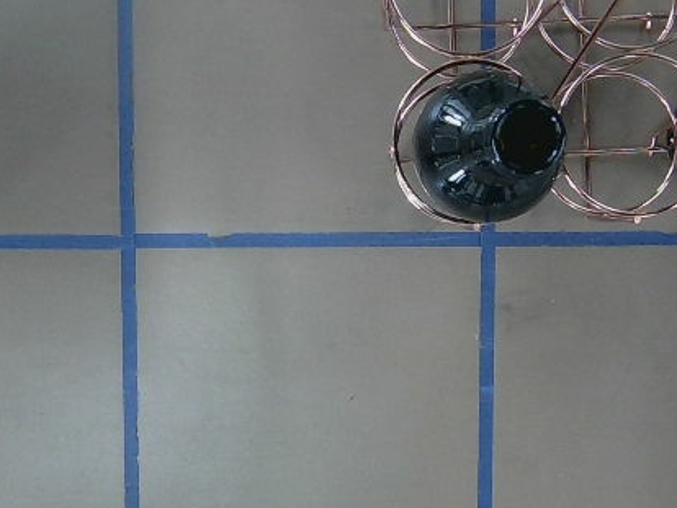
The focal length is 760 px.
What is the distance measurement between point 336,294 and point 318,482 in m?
0.131

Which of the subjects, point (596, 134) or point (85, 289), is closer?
point (596, 134)

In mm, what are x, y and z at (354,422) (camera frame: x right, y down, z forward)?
(11, 116, 519)

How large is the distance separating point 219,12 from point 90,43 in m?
0.089

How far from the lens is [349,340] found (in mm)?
516

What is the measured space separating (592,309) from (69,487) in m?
0.381

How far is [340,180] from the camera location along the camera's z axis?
51.1 cm

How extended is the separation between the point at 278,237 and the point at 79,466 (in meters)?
0.211

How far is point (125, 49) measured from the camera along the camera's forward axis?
520 millimetres

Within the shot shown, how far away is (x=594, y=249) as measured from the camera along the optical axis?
0.499 meters

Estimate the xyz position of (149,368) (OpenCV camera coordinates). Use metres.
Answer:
(-0.129, 0.079, 0.530)

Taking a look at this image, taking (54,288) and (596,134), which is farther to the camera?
(54,288)

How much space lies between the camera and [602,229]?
49.8 cm

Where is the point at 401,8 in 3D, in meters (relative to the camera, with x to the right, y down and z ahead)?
(0.042, -0.163, 0.503)

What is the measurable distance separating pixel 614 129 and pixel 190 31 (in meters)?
0.290

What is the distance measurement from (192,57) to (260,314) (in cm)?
17.8

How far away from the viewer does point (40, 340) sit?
0.535m

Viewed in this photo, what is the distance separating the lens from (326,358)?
518 millimetres

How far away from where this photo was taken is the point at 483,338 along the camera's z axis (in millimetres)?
508

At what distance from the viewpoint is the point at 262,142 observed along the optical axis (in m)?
0.515
